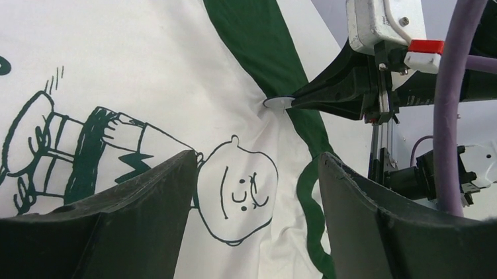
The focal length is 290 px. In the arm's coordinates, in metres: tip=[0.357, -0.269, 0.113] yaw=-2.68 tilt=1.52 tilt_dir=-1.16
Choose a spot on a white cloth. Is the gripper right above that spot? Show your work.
White cloth: pixel (126, 82)
Going straight down, the gripper lands at: (157, 199)
Error right in the picture ≈ -0.048 m
Error up in the picture ≈ 0.081 m
Picture right, in the arm's axes = (cos(yaw), sin(yaw)) = (cos(-2.68), sin(-2.68)) = (-0.895, -0.445)
Picture up, in the arm's axes = (-sin(yaw), cos(yaw)) = (0.445, -0.895)
Move = error right × picture right + error up × picture up = -0.048 × (-0.895, -0.445) + 0.081 × (0.445, -0.895) = (0.079, -0.051) m
Goal = tip + move = (0.357, -0.269) + (0.079, -0.051) = (0.436, -0.320) m
Length of the move = √(0.079² + (-0.051)²) = 0.094 m
Lined up (within 0.02 m)? 0.094 ≥ 0.02, so no
